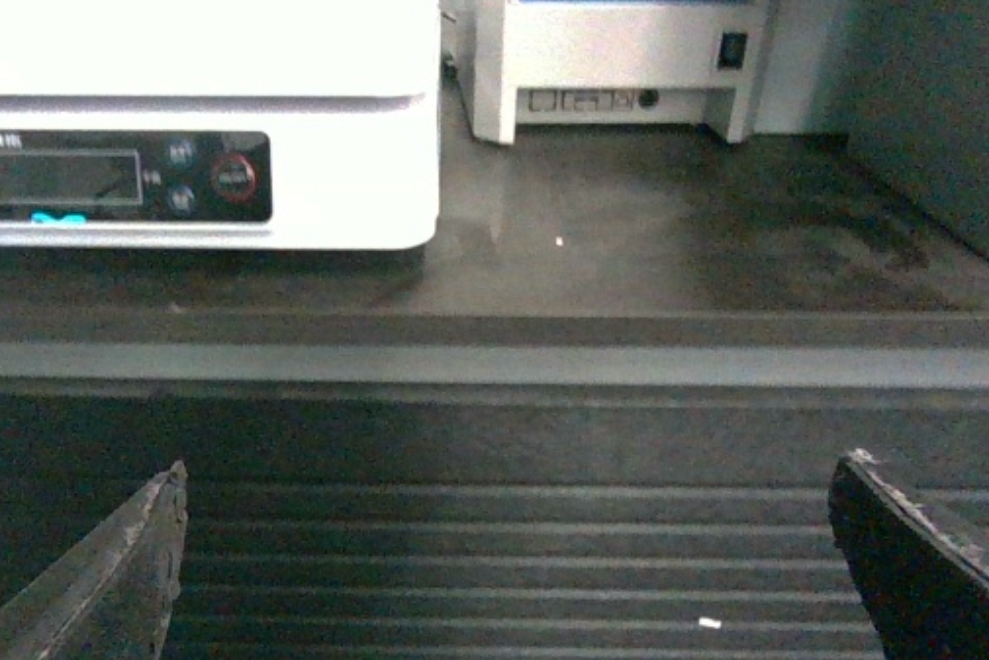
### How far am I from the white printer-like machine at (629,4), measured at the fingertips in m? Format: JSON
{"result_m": 0.407}

